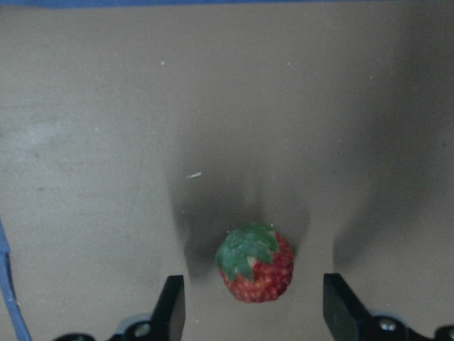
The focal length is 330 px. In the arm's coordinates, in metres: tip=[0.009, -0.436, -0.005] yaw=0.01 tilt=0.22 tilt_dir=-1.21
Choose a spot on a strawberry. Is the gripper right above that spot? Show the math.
Strawberry: pixel (254, 257)
Spot straight below the gripper: (251, 284)
Gap right in the picture ≈ -0.003 m
Gap up in the picture ≈ 0.032 m
Picture right, in the arm's axes = (cos(yaw), sin(yaw)) = (cos(0.01), sin(0.01)) = (1.000, 0.010)
Picture up, in the arm's axes = (-sin(yaw), cos(yaw)) = (-0.010, 1.000)
Move = gap right * picture right + gap up * picture up = -0.003 * (1.000, 0.010) + 0.032 * (-0.010, 1.000) = (-0.003, 0.032) m
New position = tip + move = (0.009, -0.436) + (-0.003, 0.032) = (0.006, -0.404) m
Distance to move = sqrt((-0.003)^2 + 0.032^2) = 0.032 m
Lined up (within 0.02 m)? 0.032 >= 0.02, so no
